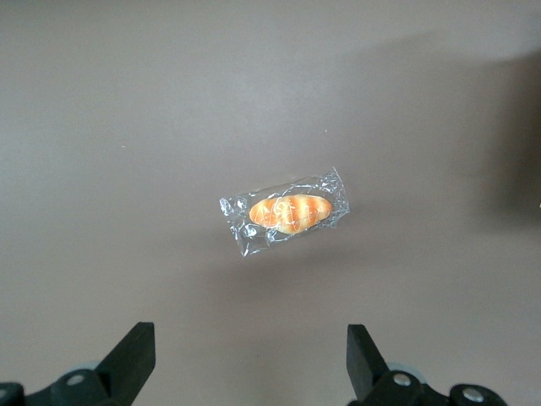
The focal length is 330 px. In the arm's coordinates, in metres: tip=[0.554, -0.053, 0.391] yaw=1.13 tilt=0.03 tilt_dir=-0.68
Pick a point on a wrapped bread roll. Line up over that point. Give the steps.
Wrapped bread roll: at (287, 213)
Where the gripper would land: (265, 194)
Offset right in the picture ≈ 0.036 m
Offset up in the picture ≈ -0.026 m
Picture right, in the arm's axes = (cos(yaw), sin(yaw)) = (cos(1.13), sin(1.13)) = (0.427, 0.904)
Picture up, in the arm's axes = (-sin(yaw), cos(yaw)) = (-0.904, 0.427)
Move = offset right × picture right + offset up × picture up = 0.036 × (0.427, 0.904) + (-0.026) × (-0.904, 0.427) = (0.039, 0.021) m
Target = tip + move = (0.554, -0.053) + (0.039, 0.021) = (0.593, -0.032) m
Distance to move = √(0.039² + 0.021²) = 0.044 m
Lined up before moving (within 0.02 m)? 0.044 ≥ 0.02, so no
